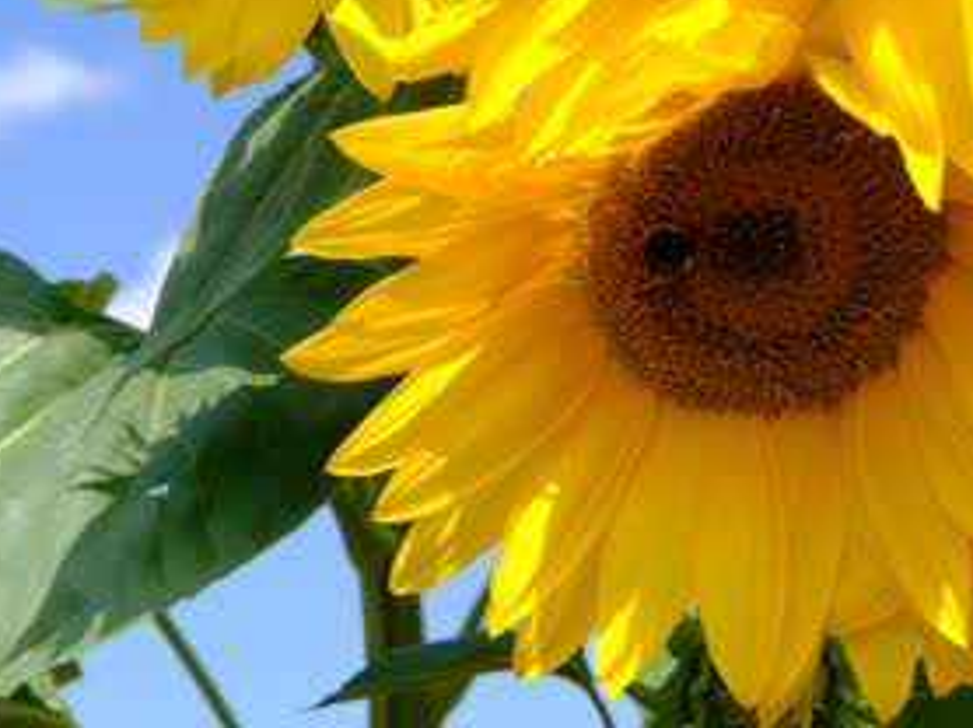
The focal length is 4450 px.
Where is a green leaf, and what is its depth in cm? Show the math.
Pixel: (274, 190)
Opposite edges: (145, 348), (439, 78)
Size in the image = √((439 − 145)² + (348 − 78)²) = 399 px
True size ≈ 8.4 cm
Depth = focal length × true size / size in the image = 4450 × 8.4 / 399 = 93.7 cm
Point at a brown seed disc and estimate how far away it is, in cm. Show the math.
Pixel: (761, 257)
Opposite edges: (593, 302), (939, 215)
Size in the image = √((939 − 593)² + (302 − 215)²) = 357 px
True size ≈ 6.9 cm
Depth = focal length × true size / size in the image = 4450 × 6.9 / 357 = 86.0 cm
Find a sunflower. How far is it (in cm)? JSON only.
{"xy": [698, 379], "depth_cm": 87.7}
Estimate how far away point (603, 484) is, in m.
0.87
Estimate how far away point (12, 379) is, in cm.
103.3
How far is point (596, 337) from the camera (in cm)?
88.2
